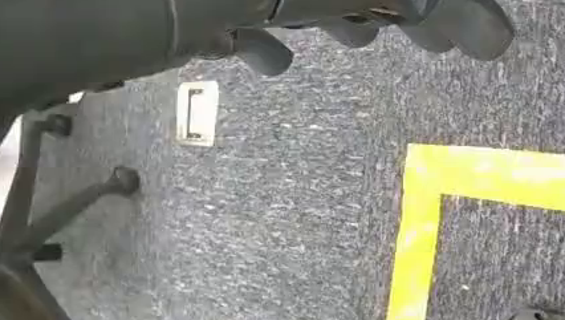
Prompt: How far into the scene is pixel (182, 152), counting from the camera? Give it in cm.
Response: 91.6

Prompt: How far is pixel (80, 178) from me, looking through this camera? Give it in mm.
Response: 1118

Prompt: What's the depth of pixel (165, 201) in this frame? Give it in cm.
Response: 94.1

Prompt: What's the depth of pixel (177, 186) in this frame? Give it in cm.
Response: 92.1

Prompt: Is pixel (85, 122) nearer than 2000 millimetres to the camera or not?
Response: yes

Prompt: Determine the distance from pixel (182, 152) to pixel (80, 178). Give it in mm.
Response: 299

